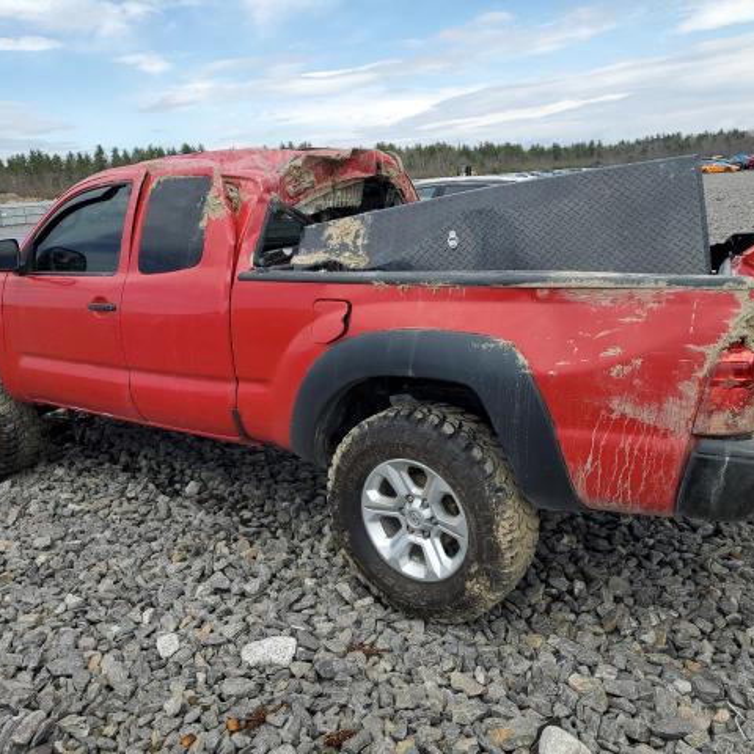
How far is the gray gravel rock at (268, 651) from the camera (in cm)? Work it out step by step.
Opposite edges: (240, 652), (296, 651)
True size: about 20.9 cm
Size in the image = sqrt((296 - 240)^2 + (652 - 651)^2) = 56 px
Focal length: about 770 px
Depth = focal length * true size / size in the image = 770 * 20.9 / 56 = 287.4 cm
